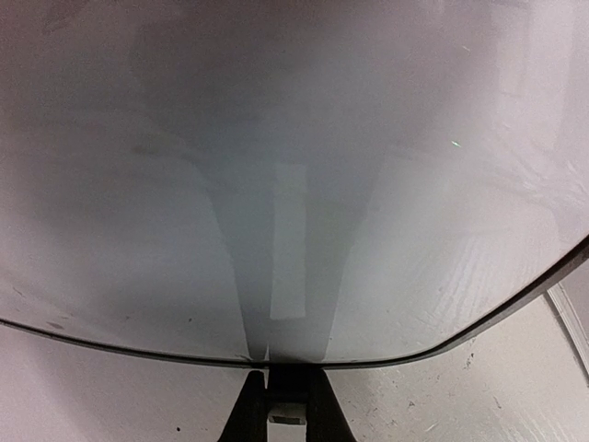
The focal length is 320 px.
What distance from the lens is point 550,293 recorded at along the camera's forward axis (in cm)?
12.2

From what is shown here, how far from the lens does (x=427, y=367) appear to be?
4.51 inches

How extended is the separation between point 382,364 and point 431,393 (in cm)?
3.0

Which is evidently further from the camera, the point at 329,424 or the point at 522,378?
the point at 522,378

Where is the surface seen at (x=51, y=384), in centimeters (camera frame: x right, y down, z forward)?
(-11.0, 7.5, 10.6)

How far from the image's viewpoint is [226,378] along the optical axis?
0.111 m

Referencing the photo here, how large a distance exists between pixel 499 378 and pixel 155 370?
154 millimetres

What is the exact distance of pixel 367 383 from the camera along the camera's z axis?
0.113 metres

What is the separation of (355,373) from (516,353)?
8.4 centimetres

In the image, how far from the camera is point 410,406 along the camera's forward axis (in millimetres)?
112

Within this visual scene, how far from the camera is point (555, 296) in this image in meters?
0.122

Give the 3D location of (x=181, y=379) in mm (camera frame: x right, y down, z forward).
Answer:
(-42, 62, 111)

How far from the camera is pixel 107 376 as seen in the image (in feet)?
0.357

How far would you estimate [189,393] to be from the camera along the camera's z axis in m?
0.110

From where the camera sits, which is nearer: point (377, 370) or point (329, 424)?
point (329, 424)

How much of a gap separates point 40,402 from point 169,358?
3.18 inches

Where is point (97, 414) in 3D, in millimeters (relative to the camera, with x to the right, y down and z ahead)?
(-84, 85, 105)

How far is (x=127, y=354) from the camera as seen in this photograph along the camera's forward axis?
4.40 inches

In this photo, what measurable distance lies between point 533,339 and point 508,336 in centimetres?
1.9
